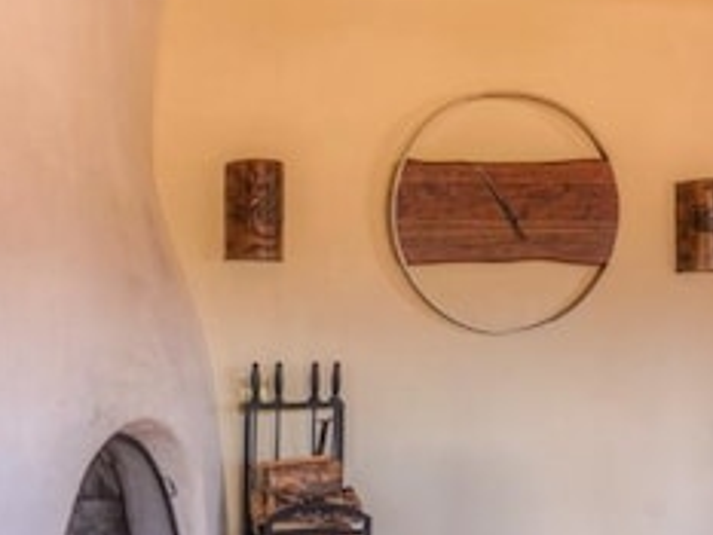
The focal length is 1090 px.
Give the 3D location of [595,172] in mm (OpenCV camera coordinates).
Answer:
(880, -338, 4135)

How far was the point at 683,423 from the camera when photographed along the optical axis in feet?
13.7

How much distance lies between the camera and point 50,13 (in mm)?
2846

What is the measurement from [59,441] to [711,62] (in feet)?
9.67

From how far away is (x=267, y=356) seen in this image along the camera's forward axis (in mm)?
3836

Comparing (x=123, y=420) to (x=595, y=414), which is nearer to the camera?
(x=123, y=420)

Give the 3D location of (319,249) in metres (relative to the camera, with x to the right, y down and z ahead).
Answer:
(-0.13, -0.06, 3.92)

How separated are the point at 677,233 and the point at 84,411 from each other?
247 cm

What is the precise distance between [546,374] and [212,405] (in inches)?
51.9

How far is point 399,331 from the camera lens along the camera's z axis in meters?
3.95

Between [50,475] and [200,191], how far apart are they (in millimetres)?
1483

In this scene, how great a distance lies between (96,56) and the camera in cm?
302

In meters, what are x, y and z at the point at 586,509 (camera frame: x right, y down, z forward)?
(0.86, 0.91, 4.04)

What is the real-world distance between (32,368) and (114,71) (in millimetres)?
949

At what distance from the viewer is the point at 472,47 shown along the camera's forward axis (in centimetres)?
413

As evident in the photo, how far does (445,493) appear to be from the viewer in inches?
155

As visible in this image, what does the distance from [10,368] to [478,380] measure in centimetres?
193

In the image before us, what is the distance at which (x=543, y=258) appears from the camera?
408 centimetres

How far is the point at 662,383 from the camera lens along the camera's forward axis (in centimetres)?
416

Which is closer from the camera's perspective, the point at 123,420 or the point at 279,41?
the point at 123,420
